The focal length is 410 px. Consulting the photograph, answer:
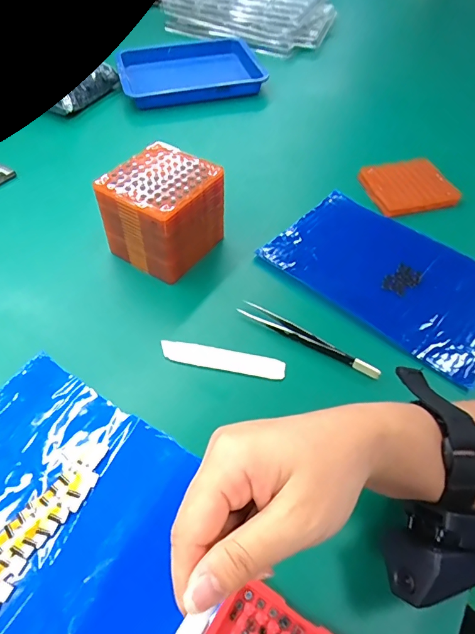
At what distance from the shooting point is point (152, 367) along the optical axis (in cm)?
33.5

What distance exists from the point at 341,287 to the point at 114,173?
23.2cm

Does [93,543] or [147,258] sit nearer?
[93,543]

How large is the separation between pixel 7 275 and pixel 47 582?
278 mm

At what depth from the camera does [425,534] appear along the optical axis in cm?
21.7

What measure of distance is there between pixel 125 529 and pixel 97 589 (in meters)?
0.035

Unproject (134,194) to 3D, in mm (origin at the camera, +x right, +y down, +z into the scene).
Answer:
(-88, -104, 352)

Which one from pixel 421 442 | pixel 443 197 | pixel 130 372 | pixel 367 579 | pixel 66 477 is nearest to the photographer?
pixel 421 442

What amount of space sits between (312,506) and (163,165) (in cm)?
31.6

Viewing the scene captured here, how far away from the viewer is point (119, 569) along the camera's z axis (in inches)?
9.94

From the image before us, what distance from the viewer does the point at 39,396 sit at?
12.59 inches

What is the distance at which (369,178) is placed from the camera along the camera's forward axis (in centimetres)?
48.4

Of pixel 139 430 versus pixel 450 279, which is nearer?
pixel 139 430

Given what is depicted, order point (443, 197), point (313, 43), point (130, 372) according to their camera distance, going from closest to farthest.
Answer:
point (130, 372) → point (443, 197) → point (313, 43)

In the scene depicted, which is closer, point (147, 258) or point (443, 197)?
point (147, 258)

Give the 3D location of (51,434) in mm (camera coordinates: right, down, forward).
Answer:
(-136, 86, 301)

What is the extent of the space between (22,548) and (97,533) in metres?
0.044

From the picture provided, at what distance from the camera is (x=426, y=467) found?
0.214m

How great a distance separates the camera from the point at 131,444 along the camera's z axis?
297mm

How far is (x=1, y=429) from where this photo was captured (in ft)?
0.997

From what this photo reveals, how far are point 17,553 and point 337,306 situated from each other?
0.298 meters

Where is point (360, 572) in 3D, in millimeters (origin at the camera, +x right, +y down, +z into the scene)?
(77, 158, 257)

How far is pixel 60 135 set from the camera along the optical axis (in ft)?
1.820
